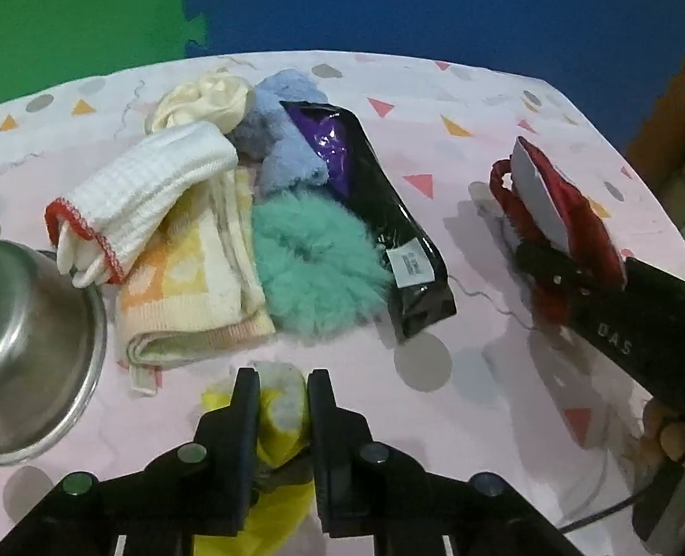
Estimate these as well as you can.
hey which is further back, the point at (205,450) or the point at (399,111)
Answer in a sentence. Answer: Of the point at (205,450) and the point at (399,111), the more remote from the camera is the point at (399,111).
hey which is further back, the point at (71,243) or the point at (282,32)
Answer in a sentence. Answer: Of the point at (71,243) and the point at (282,32), the more remote from the camera is the point at (282,32).
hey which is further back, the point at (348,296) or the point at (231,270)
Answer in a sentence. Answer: Of the point at (348,296) and the point at (231,270), the more remote from the camera is the point at (348,296).
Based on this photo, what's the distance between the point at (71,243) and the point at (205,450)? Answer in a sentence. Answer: The vector from the point at (71,243) to the point at (205,450) has a length of 9.7 cm.
